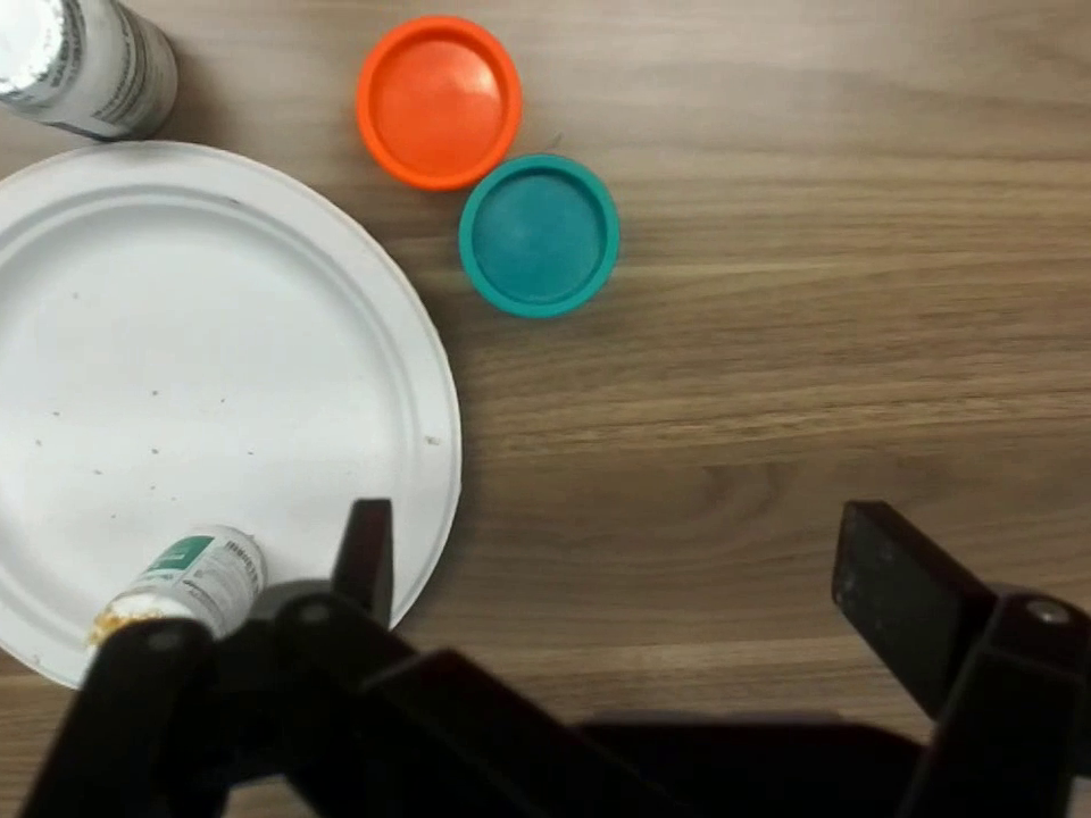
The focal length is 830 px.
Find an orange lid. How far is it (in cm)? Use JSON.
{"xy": [439, 92], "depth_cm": 25.7}
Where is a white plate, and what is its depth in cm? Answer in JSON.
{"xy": [166, 370], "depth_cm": 32.6}
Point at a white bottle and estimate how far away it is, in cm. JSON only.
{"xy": [65, 58], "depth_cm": 22.9}
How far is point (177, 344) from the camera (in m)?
0.323
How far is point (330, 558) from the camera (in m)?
0.342
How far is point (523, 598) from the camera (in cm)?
34.5
